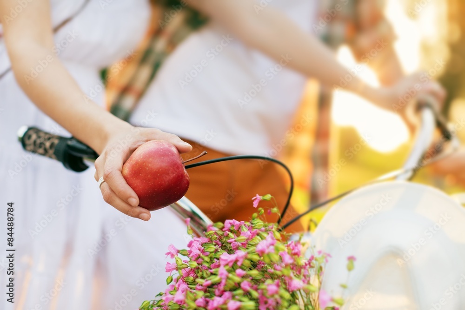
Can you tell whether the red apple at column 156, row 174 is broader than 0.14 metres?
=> no
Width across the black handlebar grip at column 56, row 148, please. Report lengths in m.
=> 0.030 metres or so.
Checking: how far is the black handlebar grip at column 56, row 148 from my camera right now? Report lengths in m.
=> The black handlebar grip at column 56, row 148 sits about 0.733 metres away.
